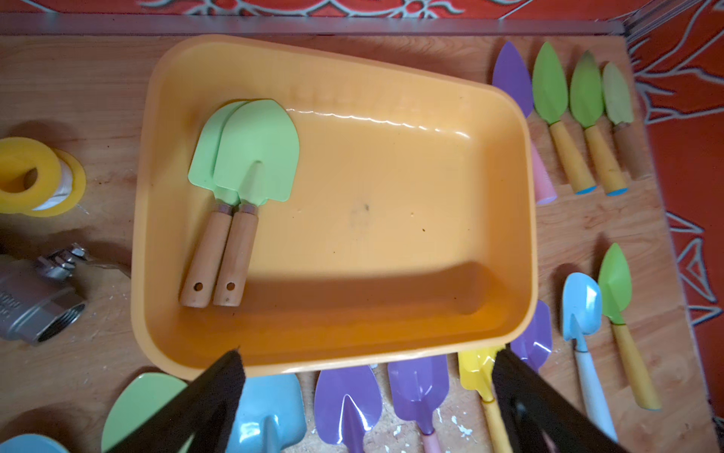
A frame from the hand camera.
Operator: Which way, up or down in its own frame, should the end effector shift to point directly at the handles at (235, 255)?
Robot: down
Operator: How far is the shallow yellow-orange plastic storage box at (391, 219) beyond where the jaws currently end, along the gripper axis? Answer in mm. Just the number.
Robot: 206
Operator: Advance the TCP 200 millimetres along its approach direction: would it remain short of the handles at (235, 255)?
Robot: No.
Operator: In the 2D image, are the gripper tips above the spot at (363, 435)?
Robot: Yes.
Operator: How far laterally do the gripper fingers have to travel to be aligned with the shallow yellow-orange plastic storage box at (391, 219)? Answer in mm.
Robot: 30 right
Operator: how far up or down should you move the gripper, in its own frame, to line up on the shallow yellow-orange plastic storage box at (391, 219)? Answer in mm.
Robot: 48 down
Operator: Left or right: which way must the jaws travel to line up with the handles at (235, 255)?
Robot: left
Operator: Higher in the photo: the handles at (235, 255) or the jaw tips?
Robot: The handles at (235, 255).
